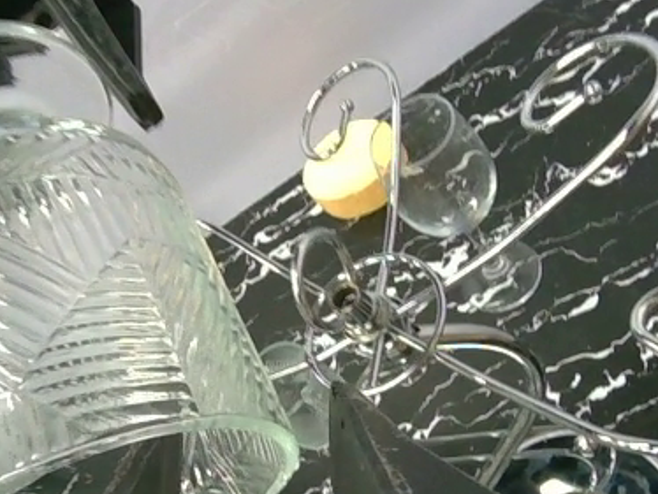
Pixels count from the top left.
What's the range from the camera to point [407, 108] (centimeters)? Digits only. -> 50.4
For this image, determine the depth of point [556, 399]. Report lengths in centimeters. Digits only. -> 53.5
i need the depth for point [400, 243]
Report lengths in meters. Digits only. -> 0.696
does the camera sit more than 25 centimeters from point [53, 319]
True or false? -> false
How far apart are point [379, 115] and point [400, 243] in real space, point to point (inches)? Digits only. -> 7.1
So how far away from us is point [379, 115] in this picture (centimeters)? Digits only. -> 80.3
